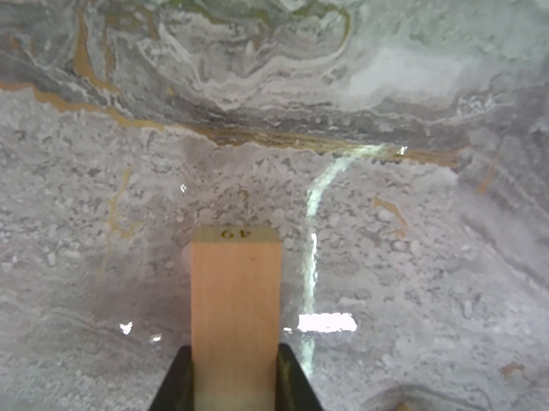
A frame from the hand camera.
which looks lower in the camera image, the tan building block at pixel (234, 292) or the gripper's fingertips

The gripper's fingertips.

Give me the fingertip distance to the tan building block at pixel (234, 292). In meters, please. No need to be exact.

Approx. 0.03 m.

